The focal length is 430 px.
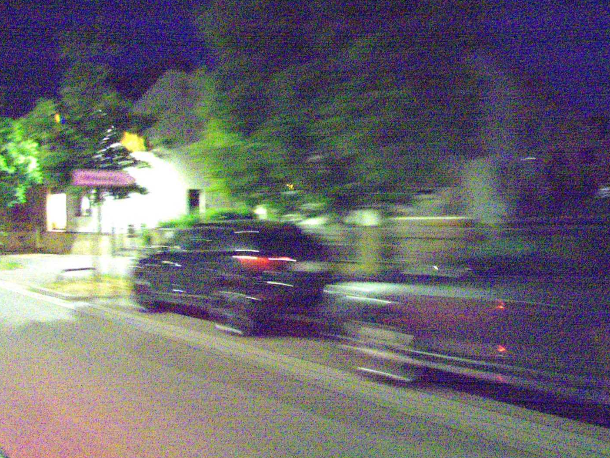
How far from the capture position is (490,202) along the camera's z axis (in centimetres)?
1473

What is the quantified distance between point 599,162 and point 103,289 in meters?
37.5

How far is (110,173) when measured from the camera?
1023cm

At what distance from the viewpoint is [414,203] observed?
11.3 meters

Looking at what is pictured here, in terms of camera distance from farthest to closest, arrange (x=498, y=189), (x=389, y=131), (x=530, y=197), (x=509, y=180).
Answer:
(x=530, y=197), (x=509, y=180), (x=498, y=189), (x=389, y=131)

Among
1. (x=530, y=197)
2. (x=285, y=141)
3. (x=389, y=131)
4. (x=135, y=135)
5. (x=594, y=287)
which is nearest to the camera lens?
(x=594, y=287)

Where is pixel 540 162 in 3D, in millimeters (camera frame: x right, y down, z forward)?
(10605, -2923, 19061)

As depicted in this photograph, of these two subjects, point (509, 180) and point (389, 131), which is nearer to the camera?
point (389, 131)

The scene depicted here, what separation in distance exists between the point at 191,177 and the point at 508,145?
609 inches

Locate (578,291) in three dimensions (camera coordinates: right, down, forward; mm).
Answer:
(1865, 416, 2885)

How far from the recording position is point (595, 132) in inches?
1334

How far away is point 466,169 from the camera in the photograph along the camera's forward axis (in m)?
13.3

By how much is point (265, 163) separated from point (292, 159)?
71 cm

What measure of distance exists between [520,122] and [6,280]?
61.7ft

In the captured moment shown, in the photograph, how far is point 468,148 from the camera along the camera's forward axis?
37.5 ft

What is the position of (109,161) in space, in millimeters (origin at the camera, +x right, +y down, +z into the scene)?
(-4681, -1578, 10605)

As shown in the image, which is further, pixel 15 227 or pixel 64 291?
pixel 15 227

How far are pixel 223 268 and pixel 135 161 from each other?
6.09 m

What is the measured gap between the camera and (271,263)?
5.72m

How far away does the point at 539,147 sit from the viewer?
747 inches

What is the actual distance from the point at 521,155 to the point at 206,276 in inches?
606

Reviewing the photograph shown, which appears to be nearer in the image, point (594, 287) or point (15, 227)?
point (594, 287)

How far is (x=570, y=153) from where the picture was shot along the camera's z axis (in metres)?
35.1
